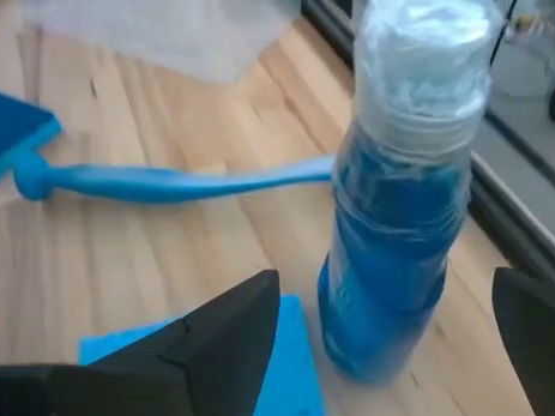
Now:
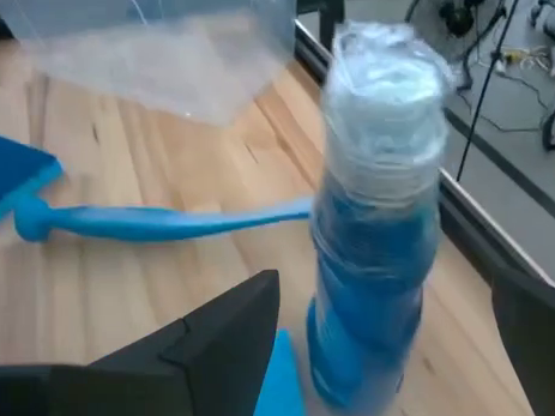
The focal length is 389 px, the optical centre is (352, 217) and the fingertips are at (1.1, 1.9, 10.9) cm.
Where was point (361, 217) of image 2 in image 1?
[392, 175]
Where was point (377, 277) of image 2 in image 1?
[404, 239]
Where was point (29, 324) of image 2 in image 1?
[34, 285]
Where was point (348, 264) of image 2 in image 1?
[373, 224]
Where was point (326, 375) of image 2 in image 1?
[339, 340]
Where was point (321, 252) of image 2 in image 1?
[344, 212]
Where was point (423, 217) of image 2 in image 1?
[458, 177]
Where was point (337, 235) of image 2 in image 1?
[363, 194]
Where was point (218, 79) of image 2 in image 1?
[222, 34]
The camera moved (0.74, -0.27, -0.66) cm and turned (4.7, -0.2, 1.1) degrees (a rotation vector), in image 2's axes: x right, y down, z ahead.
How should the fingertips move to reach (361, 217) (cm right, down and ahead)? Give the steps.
Same point in image 1: (392, 175)
Lens distortion: small
Corrected for the turn = (392, 175) rotated by (-4.7, 0.2, -1.1) degrees = (393, 206)
Shift in x = 393 - 361 = 32 px
Pixels from centre = 393 - 352 = 41 px
Depth = (focal length * move right - pixels from centre * move ahead) / shift = (389 * 0.74 - 41 * (-0.66)) / 32 = (287.86 - (-27.06)) / 32 = 314.92 / 32 = 9.8 cm
Right of the camera = (x - centre x) * depth / focal length = (361 - 352) * 9.8 / 389 = 0.2 cm
Down from the camera = (y - centre y) * depth / focal length = (217 - 217) * 9.8 / 389 = 0.0 cm
From the fingertips = (right, down, depth) - fingertips = (0.2, 0.0, 9.8) - (1.1, 1.9, 10.9) = (-0.9, -1.9, -1.1) cm
Between the fingers? no
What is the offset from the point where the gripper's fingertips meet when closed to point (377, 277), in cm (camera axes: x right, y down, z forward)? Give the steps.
Same point in image 1: (404, 239)
Lens distortion: small
Corrected for the turn = (404, 239) rotated by (-4.7, 0.2, -1.1) degrees = (407, 270)
Shift in x = 407 - 377 = 30 px
Pixels from centre = 407 - 352 = 55 px
Depth = (focal length * move right - pixels from centre * move ahead) / shift = (389 * 0.74 - 55 * (-0.66)) / 30 = (287.86 - (-36.3)) / 30 = 324.16 / 30 = 10.8 cm
Right of the camera = (x - centre x) * depth / focal length = (377 - 352) * 10.8 / 389 = 0.7 cm
Down from the camera = (y - centre y) * depth / focal length = (277 - 217) * 10.8 / 389 = 1.7 cm
From the fingertips = (right, down, depth) - fingertips = (0.7, 1.7, 10.8) - (1.1, 1.9, 10.9) = (-0.4, -0.2, -0.1) cm
Between the fingers? yes
